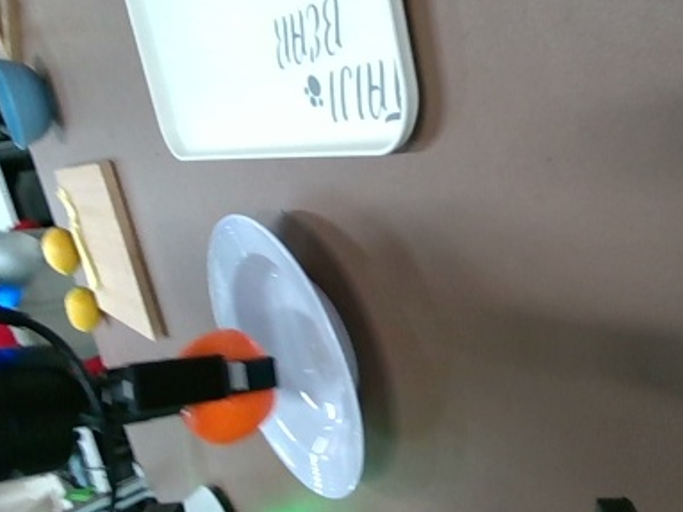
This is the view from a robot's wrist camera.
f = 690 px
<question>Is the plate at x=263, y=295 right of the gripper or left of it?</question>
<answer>Left for the plate at x=263, y=295.</answer>
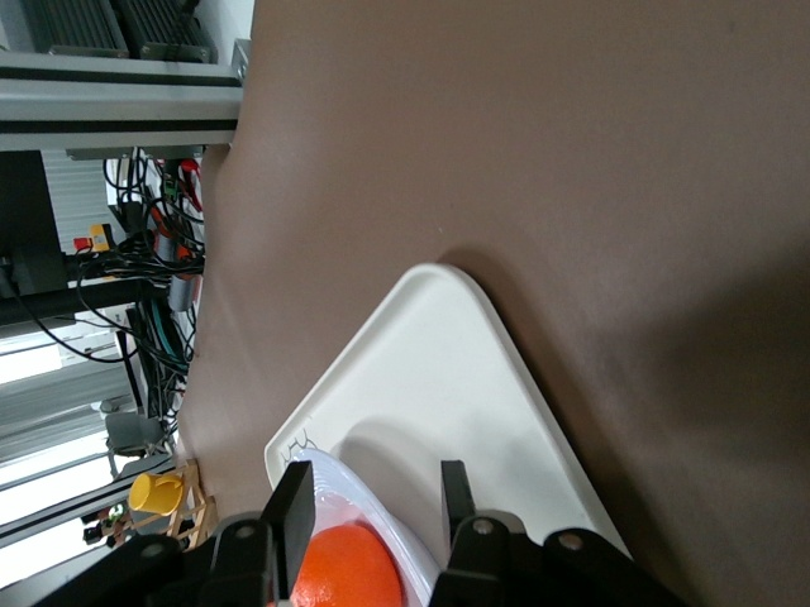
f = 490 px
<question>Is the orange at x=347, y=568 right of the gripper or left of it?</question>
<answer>Left for the orange at x=347, y=568.</answer>
